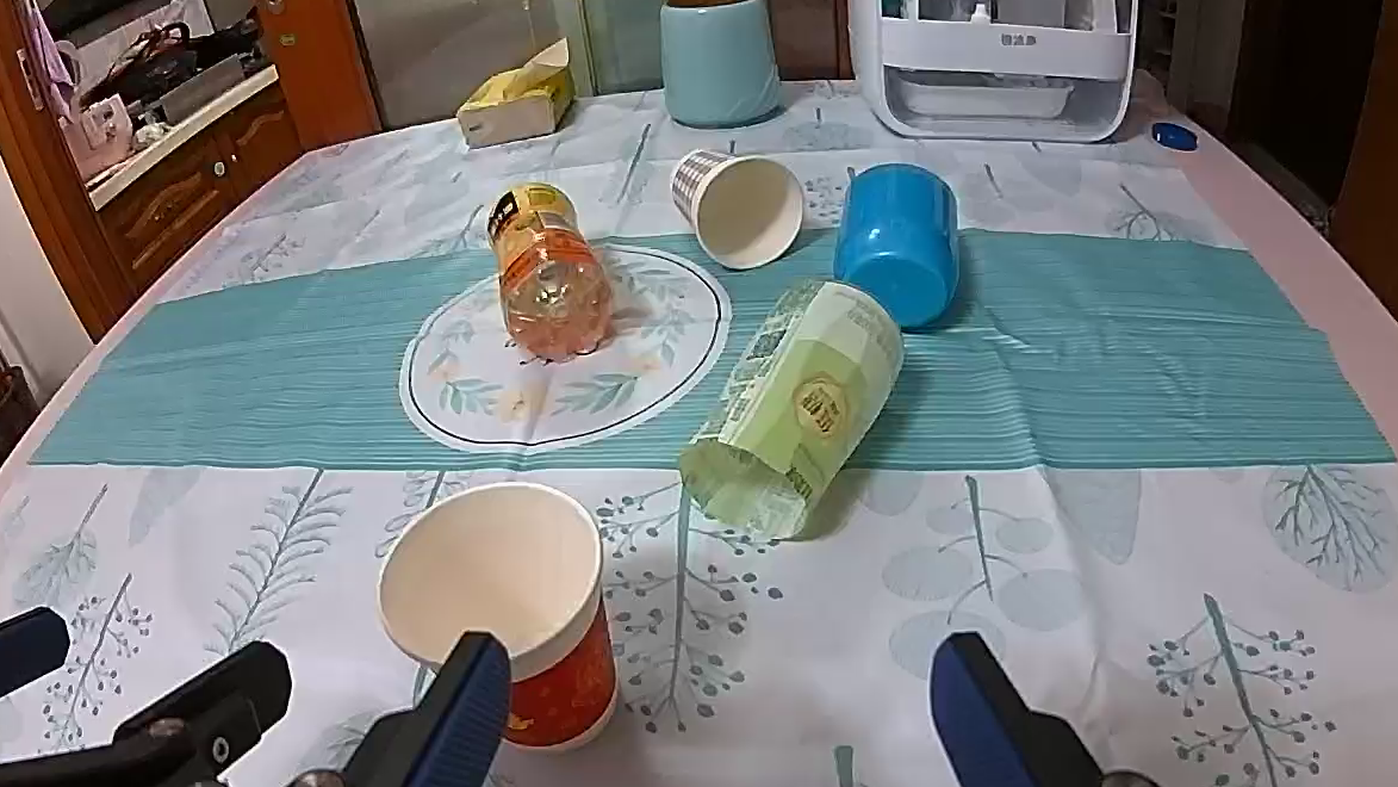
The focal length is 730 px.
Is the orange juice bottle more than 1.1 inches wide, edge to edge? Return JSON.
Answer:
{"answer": true}
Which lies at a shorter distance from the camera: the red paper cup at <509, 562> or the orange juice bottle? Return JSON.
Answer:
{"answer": "red paper cup"}
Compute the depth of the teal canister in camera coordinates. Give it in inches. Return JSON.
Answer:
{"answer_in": 22.8}
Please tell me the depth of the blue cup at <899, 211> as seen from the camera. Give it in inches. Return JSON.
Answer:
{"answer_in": 15.0}
